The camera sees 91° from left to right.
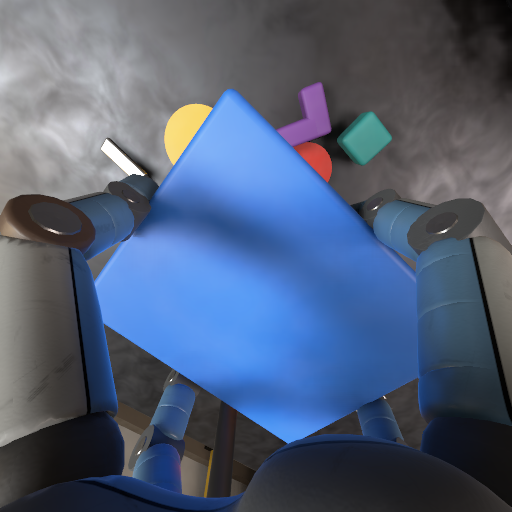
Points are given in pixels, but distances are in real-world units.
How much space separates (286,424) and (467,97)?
449 mm

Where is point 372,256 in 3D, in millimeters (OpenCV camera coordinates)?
(55, 0, 118)

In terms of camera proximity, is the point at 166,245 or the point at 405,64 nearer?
the point at 166,245

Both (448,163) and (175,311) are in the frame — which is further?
(448,163)

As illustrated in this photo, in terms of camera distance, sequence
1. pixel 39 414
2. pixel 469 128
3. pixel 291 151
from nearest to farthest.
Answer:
1. pixel 39 414
2. pixel 291 151
3. pixel 469 128

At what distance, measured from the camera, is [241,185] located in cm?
11.0

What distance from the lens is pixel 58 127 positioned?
1.170 ft

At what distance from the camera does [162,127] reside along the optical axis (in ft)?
1.163

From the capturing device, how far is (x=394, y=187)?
387 millimetres

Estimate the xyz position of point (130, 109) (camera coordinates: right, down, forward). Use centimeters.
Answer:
(-17.4, -20.3, 34.5)

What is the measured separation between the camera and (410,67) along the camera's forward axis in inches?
12.60

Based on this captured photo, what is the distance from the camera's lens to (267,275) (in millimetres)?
128

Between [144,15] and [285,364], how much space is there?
415 mm

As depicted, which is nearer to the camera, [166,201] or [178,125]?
[166,201]

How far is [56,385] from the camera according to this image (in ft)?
0.154

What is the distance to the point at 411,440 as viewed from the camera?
0.685 m

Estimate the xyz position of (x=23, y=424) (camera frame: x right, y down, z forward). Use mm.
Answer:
(-39, 28, 42)

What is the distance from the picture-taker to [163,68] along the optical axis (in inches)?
12.77

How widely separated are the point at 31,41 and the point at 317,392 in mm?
505

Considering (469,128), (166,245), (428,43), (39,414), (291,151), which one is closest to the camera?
(39,414)

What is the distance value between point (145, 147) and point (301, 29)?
0.255m

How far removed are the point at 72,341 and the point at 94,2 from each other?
430mm

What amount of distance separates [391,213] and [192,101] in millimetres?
339
